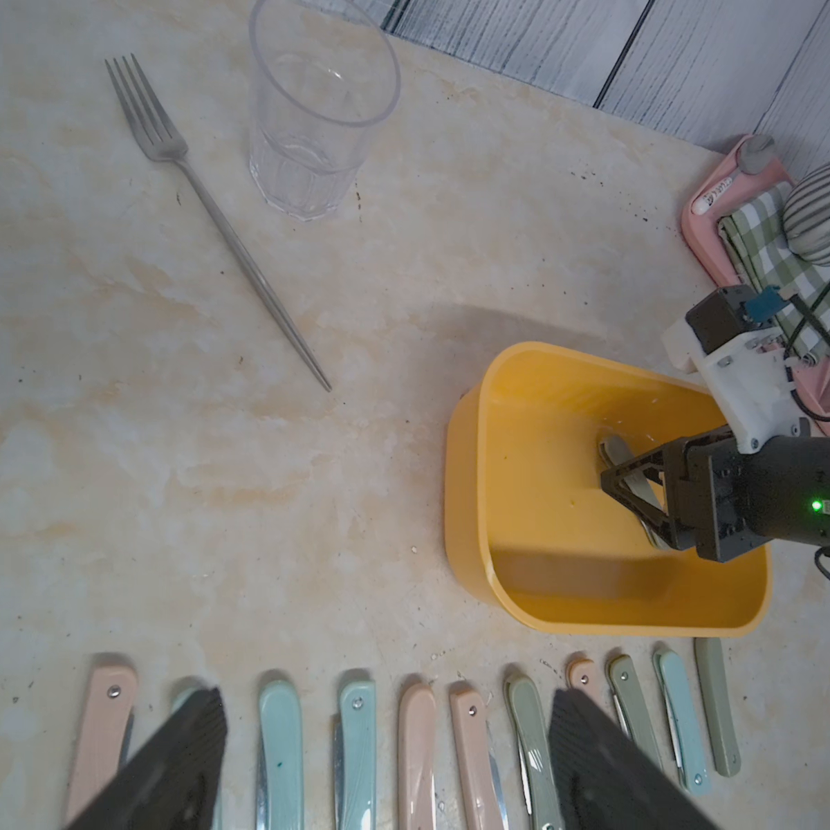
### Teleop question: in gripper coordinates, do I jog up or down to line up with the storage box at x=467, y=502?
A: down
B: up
A

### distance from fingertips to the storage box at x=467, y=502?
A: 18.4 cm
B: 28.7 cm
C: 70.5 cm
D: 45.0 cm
A

